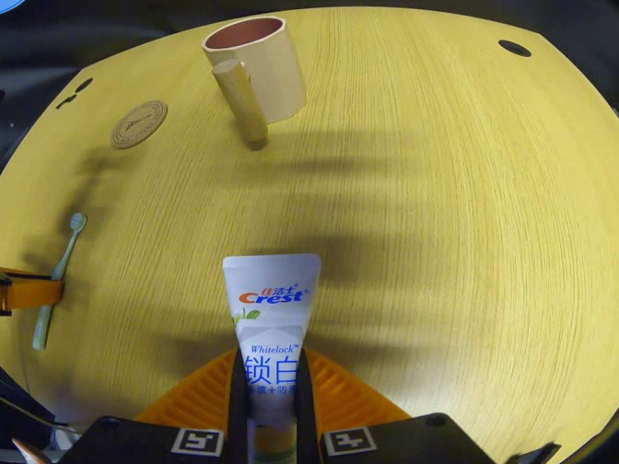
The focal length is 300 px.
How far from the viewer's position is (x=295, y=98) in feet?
0.841

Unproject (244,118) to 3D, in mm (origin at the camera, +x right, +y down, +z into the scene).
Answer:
(-49, -101, 211)

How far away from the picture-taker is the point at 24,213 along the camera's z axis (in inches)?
11.98

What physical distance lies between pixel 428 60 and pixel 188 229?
0.353m

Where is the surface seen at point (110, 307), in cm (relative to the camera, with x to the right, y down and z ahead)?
(-17.7, 8.1, 21.7)

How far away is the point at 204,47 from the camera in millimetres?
198

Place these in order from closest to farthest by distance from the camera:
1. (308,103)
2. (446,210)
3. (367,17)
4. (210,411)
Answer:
(210,411) < (446,210) < (308,103) < (367,17)

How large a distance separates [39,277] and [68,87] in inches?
26.13

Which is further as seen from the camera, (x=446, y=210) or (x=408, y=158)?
(x=408, y=158)

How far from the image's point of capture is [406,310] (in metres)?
0.184

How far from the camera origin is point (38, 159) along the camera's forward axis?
0.361 meters

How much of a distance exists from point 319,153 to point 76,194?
308mm

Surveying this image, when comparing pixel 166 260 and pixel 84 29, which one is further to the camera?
pixel 84 29

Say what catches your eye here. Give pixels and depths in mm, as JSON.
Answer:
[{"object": "toothbrush", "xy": [59, 269], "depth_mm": 238}, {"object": "toothpaste", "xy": [272, 316], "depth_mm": 135}, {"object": "coaster", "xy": [139, 124], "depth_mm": 319}, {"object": "cup", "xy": [266, 66], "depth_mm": 207}]

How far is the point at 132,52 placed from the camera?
475 millimetres

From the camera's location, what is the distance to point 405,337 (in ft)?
0.580

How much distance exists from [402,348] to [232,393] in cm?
12.0

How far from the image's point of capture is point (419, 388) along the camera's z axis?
0.160m
